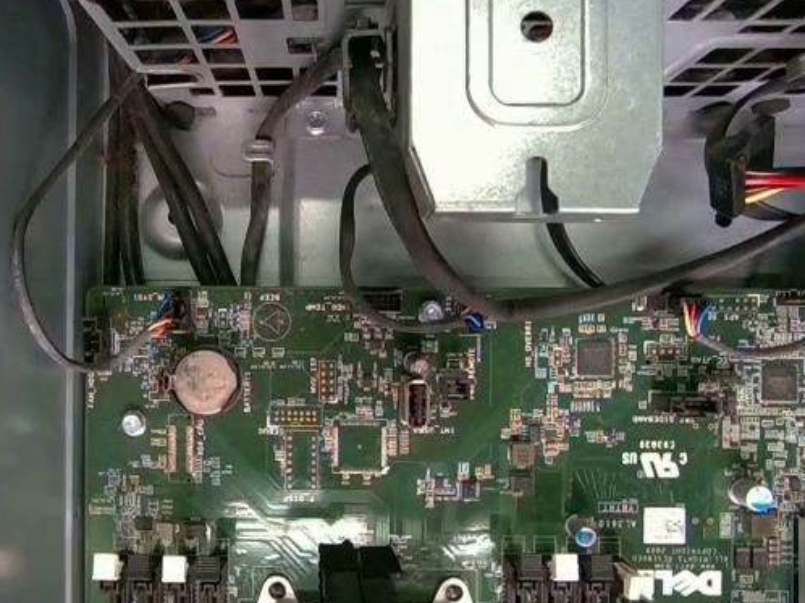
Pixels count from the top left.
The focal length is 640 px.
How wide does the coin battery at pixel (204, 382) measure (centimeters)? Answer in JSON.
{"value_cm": 2.1}

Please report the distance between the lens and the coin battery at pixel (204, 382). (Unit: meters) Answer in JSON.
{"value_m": 0.198}

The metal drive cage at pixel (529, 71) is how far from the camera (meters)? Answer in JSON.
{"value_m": 0.121}

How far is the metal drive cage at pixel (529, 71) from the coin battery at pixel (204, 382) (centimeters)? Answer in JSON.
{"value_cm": 12.6}

